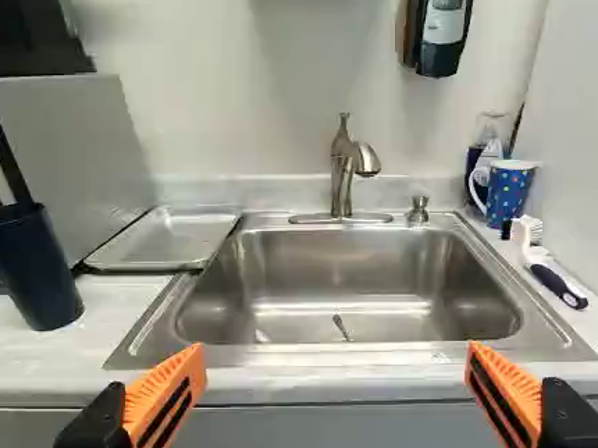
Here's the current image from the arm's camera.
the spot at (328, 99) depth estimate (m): 0.81
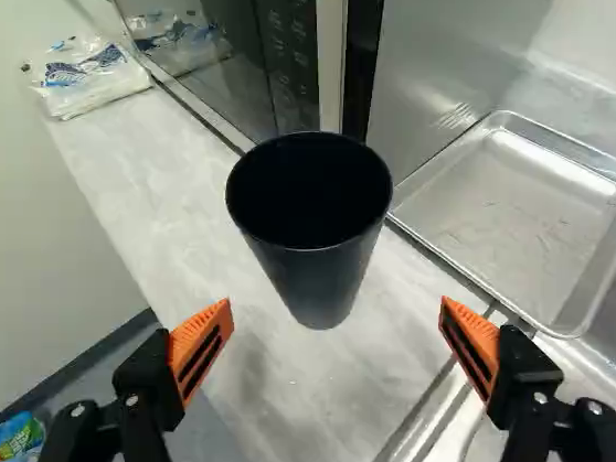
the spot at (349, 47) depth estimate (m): 0.15
